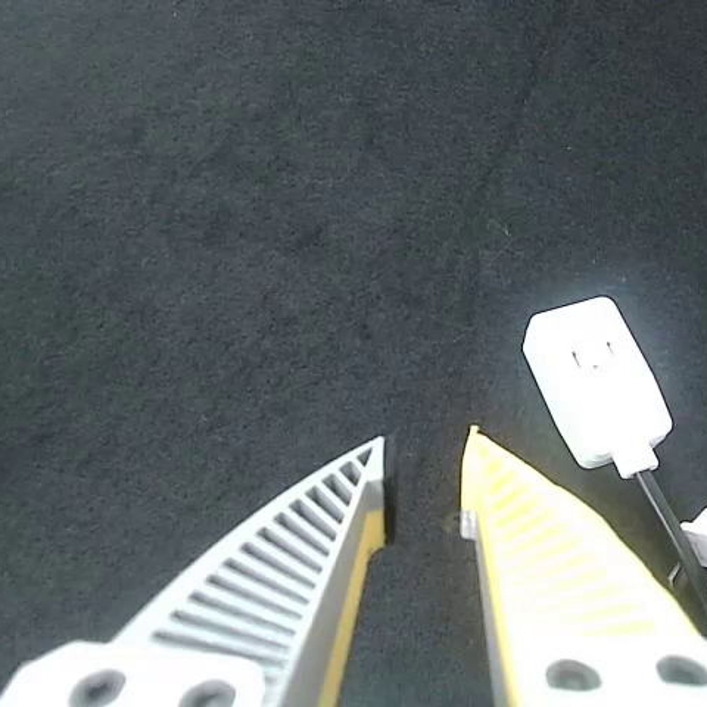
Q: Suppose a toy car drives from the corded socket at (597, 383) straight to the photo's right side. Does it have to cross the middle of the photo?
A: No.
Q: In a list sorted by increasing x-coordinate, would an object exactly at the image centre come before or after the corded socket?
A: Before.
